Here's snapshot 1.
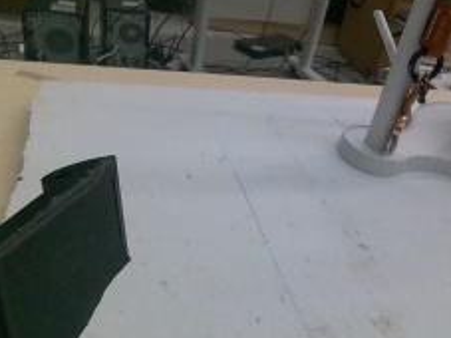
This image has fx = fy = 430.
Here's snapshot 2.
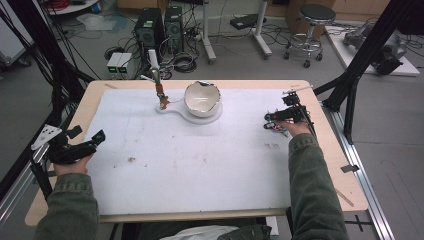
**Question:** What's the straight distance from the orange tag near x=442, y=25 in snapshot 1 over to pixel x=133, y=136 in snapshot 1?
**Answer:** About 22.8 centimeters apart.

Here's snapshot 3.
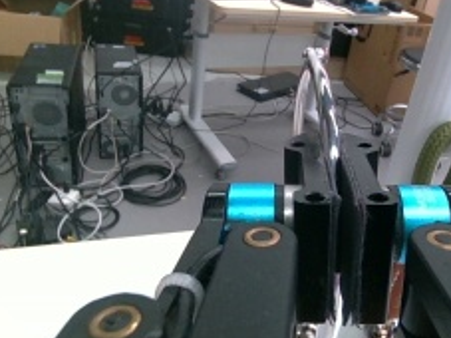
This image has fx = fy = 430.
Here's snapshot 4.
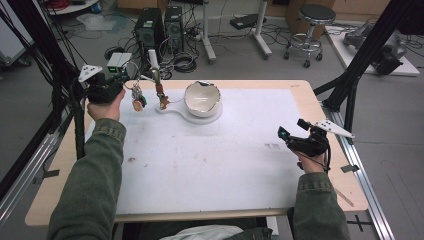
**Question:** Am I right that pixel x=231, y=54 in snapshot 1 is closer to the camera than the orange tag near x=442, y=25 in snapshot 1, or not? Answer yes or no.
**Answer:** no

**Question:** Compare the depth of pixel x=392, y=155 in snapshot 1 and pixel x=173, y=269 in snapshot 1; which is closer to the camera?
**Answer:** Should be pixel x=173, y=269 in snapshot 1.

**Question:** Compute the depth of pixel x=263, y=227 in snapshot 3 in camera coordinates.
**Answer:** About 7.4 centimeters.

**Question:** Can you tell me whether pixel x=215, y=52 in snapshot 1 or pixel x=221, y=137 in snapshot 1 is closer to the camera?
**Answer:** The closer one is pixel x=221, y=137 in snapshot 1.

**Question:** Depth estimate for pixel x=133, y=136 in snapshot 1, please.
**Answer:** I'd estimate 32.4 centimeters.

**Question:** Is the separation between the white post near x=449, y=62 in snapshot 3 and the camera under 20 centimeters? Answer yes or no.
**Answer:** yes

